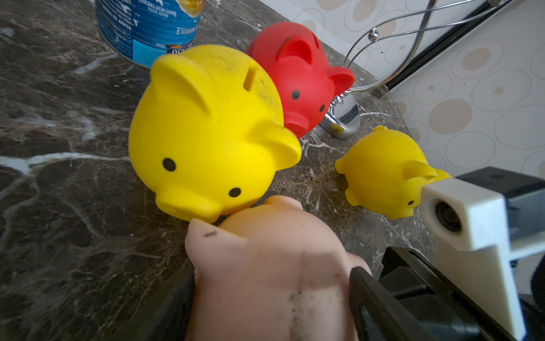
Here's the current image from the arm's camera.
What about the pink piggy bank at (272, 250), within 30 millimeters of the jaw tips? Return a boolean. true
